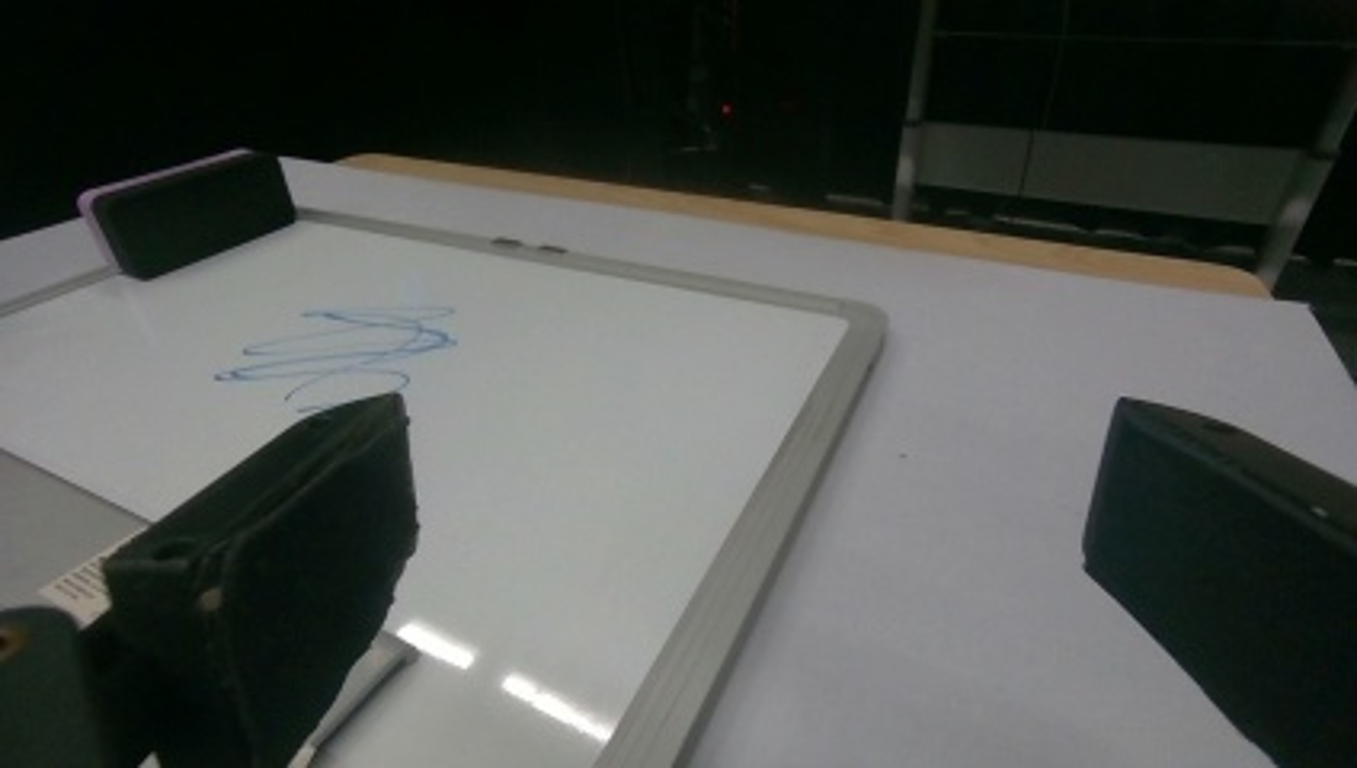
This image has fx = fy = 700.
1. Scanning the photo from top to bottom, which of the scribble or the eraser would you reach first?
the eraser
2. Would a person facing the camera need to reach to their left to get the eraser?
no
